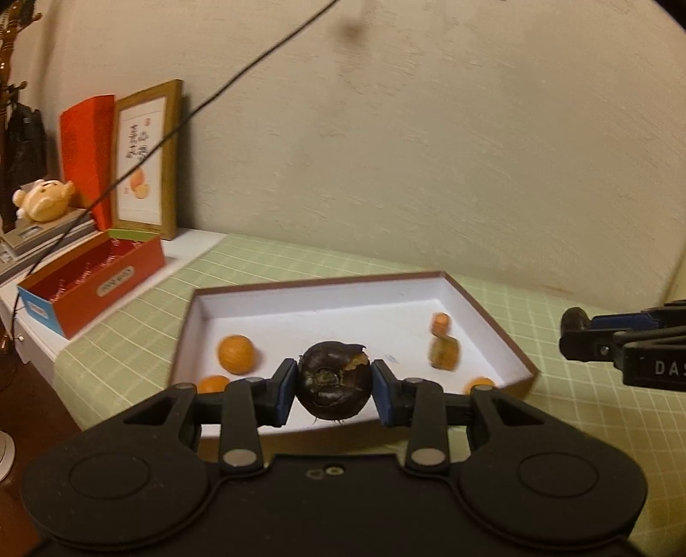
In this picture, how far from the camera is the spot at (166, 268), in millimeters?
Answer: Depth: 498 mm.
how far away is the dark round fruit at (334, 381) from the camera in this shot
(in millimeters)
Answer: Depth: 131 mm.
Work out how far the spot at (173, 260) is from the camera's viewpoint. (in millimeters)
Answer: Looks like 528 mm.
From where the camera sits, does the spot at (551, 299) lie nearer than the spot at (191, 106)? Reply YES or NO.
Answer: YES
